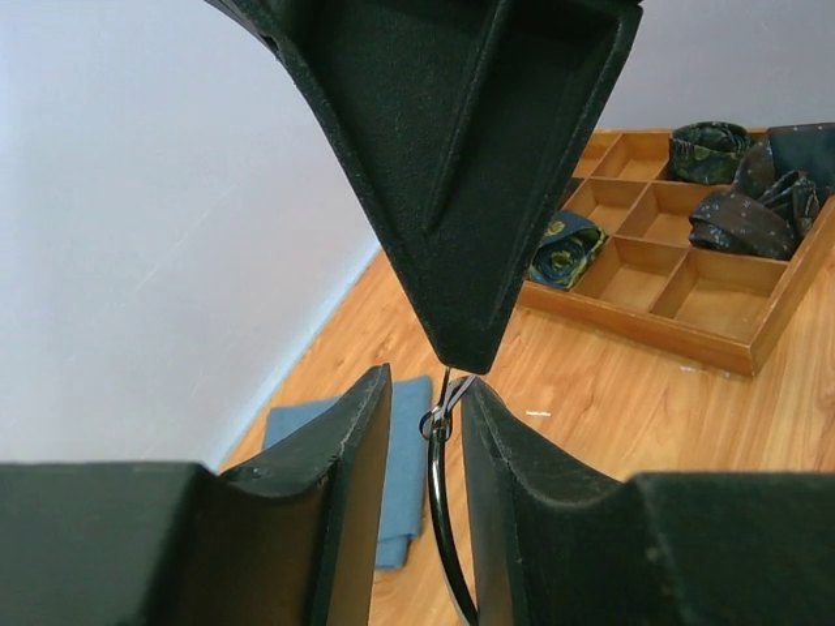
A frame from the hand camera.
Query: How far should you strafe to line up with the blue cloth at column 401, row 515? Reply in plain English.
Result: Should be 2.5 centimeters to the left.
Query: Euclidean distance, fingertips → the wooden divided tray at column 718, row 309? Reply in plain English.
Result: Distance is 42.7 centimeters.
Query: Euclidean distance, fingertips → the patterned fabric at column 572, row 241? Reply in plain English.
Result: Looks like 44.6 centimeters.
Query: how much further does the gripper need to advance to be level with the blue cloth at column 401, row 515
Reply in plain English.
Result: Something like 8.9 centimeters.
